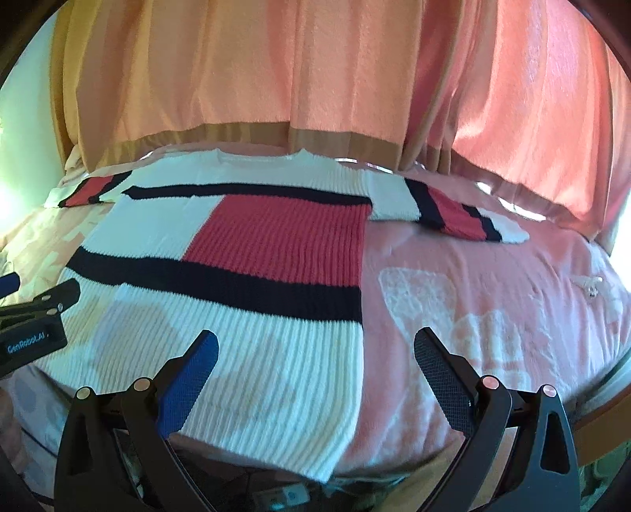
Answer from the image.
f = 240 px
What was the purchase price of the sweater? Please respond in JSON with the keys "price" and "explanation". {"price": null, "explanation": "The purchase price of the sweater cannot be determined from the photo."}
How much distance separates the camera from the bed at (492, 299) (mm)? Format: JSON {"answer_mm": 275}
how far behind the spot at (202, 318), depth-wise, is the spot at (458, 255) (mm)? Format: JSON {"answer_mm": 116}
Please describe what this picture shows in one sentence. A white, black and red knitted sweater lies spread out on a pink-covered surface in front of peach and pink curtains, with black robotic grippers visible in the foreground.
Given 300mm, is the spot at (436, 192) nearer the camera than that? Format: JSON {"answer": false}
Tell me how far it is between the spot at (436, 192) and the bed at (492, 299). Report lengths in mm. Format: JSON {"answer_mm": 252}
